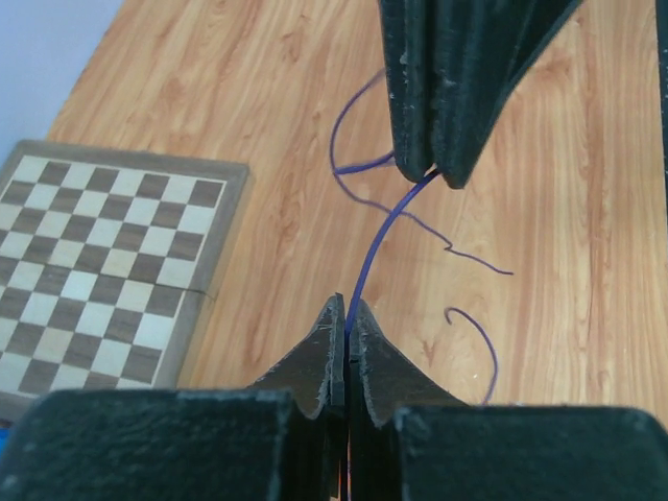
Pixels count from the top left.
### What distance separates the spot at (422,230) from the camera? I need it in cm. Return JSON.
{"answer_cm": 44.7}

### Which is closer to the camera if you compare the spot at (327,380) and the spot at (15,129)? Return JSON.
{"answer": "spot at (327,380)"}

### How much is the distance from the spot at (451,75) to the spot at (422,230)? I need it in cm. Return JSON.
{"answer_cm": 35.9}

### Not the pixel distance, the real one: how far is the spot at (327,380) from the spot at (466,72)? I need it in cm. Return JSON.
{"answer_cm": 6.8}

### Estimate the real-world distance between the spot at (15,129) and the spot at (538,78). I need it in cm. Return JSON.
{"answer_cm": 60.4}

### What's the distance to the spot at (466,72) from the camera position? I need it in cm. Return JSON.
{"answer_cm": 9.2}

